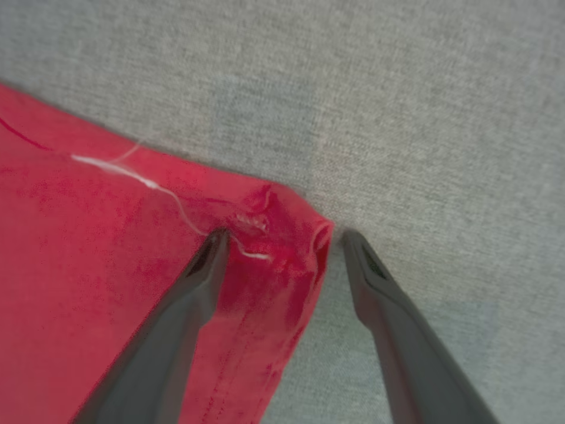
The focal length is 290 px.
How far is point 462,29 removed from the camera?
92 mm

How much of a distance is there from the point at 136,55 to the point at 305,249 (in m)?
0.08

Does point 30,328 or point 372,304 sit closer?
point 372,304

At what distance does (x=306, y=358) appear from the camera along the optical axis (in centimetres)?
11.4

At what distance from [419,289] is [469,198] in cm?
3.7

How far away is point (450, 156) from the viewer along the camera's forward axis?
0.10 metres

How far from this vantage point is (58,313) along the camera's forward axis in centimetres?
10.5

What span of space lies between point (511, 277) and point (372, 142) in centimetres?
7.4

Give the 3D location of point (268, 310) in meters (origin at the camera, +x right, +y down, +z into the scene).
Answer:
(-0.005, 0.036, 0.104)

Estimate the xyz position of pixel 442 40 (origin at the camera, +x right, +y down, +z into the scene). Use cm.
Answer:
(5.1, -5.5, 9.3)

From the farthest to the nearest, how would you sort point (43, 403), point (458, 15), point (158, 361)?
1. point (43, 403)
2. point (458, 15)
3. point (158, 361)

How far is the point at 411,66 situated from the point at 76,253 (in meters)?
0.13

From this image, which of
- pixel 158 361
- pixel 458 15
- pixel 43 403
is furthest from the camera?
pixel 43 403

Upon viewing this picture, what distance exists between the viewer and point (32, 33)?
0.285ft

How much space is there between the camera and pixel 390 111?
0.314ft

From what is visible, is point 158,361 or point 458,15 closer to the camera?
point 158,361

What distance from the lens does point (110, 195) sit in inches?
3.76

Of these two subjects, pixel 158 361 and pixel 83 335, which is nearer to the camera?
pixel 158 361

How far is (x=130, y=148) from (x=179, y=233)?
32 millimetres

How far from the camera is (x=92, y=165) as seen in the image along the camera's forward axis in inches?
3.63

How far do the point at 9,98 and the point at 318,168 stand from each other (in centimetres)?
10.4

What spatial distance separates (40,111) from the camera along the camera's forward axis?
0.09 metres

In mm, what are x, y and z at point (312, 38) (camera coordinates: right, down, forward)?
(9, -55, 91)
